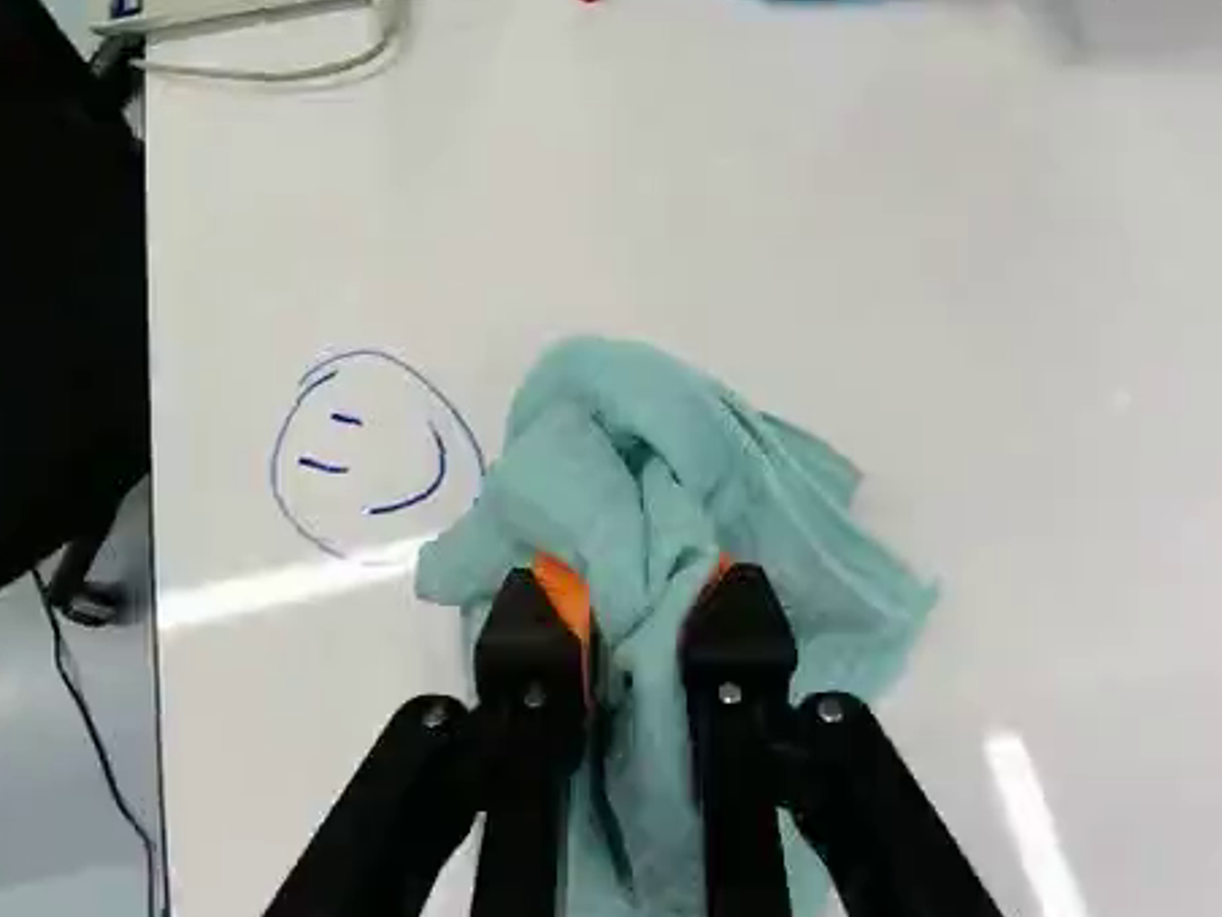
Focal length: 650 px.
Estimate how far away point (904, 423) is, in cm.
28.0
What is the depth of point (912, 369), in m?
0.288
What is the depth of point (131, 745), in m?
0.959
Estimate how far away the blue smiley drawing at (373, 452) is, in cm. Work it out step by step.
Actual size ≈ 8.2 cm
Edge pixels: (296, 531), (437, 389)
Size in the image = √((437 - 296)² + (531 - 389)²) = 200 px
Distance from the camera = focal length · actual size / size in the image = 650 · 8.2 / 200 = 26.6 cm
